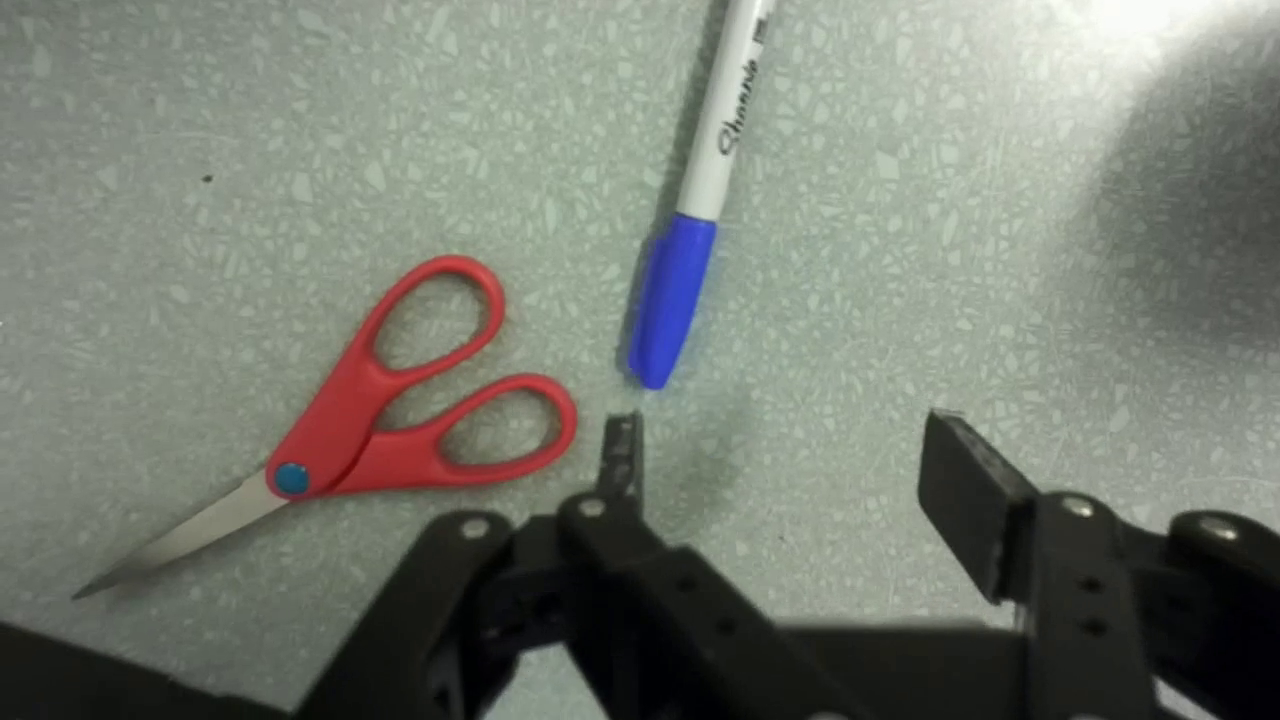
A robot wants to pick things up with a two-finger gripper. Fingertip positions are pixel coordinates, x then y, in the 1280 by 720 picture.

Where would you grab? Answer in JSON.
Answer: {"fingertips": [[247, 424], [356, 523]]}

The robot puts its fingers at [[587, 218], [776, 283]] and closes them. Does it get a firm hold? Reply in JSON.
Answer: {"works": true}

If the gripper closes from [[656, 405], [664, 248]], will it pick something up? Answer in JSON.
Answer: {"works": false, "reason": "finger_hits_object"}

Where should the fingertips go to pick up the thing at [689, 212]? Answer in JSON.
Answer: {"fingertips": [[614, 241], [741, 274]]}

